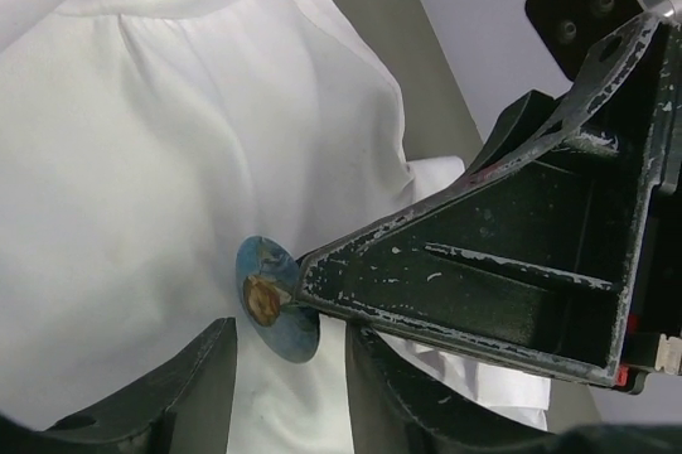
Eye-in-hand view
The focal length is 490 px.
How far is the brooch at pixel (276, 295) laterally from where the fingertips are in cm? I'd say 0.4 centimeters left.
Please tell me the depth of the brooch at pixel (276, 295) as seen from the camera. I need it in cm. Maybe 14.8 centimeters.
